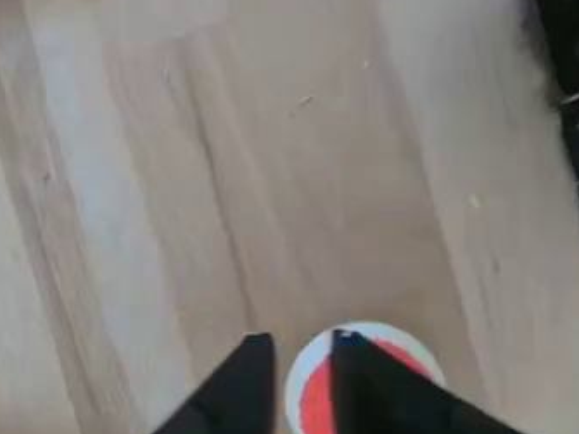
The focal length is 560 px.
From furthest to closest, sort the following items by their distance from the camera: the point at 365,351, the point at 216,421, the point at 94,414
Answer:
1. the point at 94,414
2. the point at 365,351
3. the point at 216,421

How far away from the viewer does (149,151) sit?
0.19m

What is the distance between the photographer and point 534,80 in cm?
19.5

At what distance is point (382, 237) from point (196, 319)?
0.07 metres

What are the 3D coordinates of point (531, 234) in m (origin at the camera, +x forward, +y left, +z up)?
(0.195, -0.081, -0.006)

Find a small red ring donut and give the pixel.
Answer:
(318, 410)

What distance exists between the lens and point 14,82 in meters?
0.20

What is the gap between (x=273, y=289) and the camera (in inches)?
7.62

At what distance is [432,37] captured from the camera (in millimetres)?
196

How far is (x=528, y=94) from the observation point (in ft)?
0.64

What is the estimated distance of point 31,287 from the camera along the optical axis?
19.3cm

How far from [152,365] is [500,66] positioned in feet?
0.52

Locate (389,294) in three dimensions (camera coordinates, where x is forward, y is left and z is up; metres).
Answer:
(0.194, -0.034, -0.027)

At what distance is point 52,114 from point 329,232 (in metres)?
0.11

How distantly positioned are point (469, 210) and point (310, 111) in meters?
0.06

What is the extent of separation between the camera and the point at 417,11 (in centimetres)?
19.6

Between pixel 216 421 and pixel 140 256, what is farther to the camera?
pixel 140 256

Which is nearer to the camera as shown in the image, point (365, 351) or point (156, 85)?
point (365, 351)
